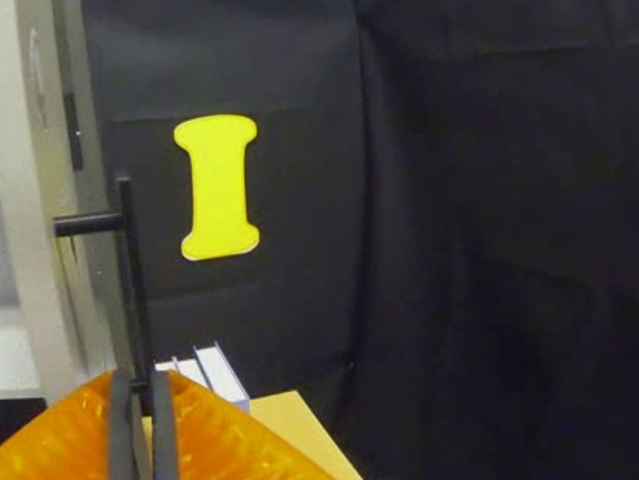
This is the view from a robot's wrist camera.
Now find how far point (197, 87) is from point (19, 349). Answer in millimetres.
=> 409
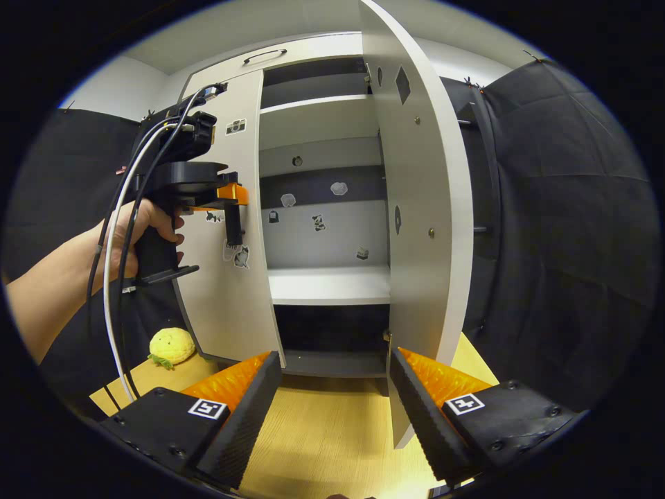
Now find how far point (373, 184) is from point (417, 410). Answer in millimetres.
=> 591
